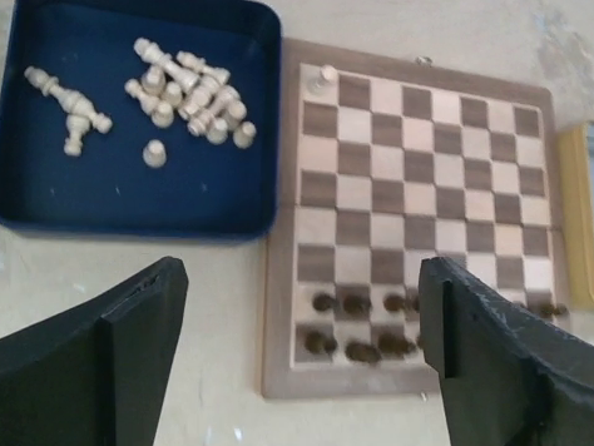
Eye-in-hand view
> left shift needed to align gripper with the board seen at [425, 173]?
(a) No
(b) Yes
a
